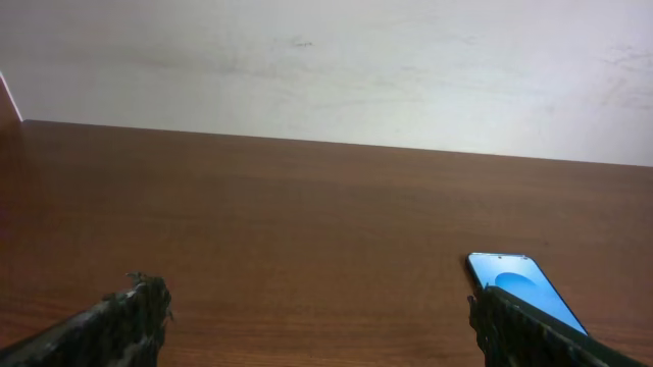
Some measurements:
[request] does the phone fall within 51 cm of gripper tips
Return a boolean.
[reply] True
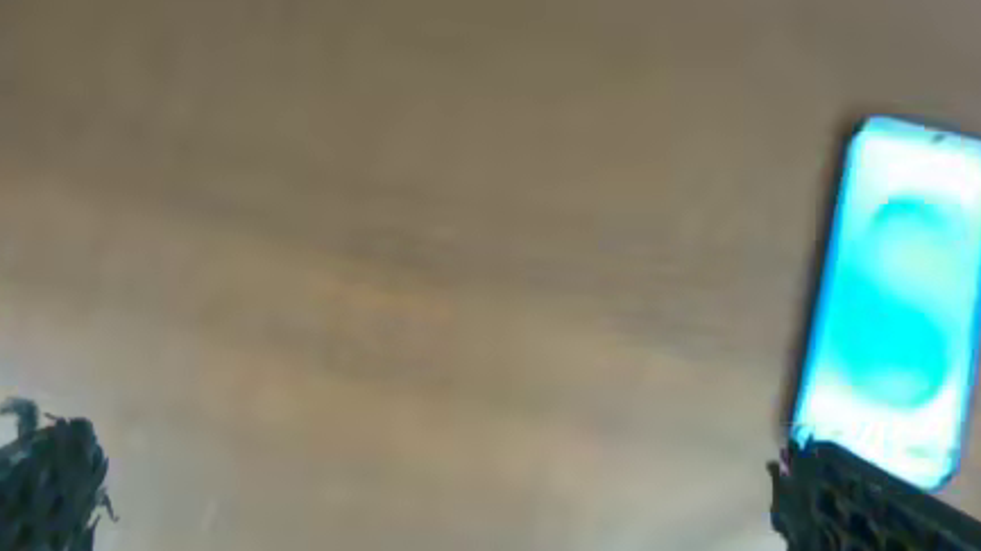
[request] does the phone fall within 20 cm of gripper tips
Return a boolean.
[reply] False
